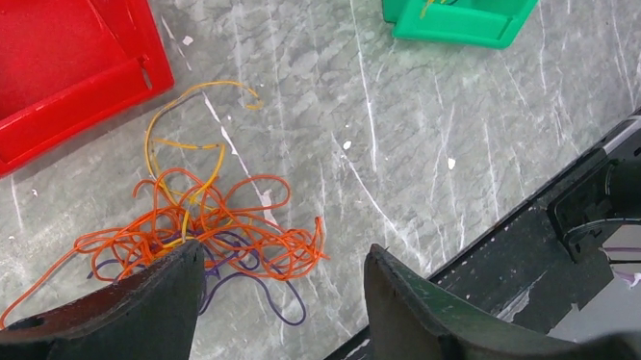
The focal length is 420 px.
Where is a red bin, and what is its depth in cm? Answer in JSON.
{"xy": [28, 48], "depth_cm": 25.4}
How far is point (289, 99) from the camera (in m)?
0.320
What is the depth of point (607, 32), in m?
0.474
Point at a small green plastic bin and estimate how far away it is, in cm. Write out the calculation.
Position in the image: (481, 20)
Opposite edges: (383, 7), (532, 7)
Apparent size = 532 − 383 = 149 px
True size ≈ 12.3 cm
Distance from the camera = focal length × true size ÷ apparent size = 420 × 12.3 ÷ 149 = 34.7 cm
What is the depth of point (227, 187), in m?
0.298
